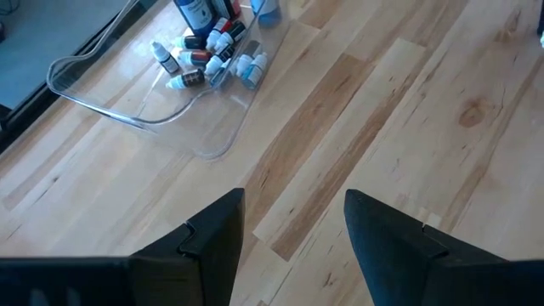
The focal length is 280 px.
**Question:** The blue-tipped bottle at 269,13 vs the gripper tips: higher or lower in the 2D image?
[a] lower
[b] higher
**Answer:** b

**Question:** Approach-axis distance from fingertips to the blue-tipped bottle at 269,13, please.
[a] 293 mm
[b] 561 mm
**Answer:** a

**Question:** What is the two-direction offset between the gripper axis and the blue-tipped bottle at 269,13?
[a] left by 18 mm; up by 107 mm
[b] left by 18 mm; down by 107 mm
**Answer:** a

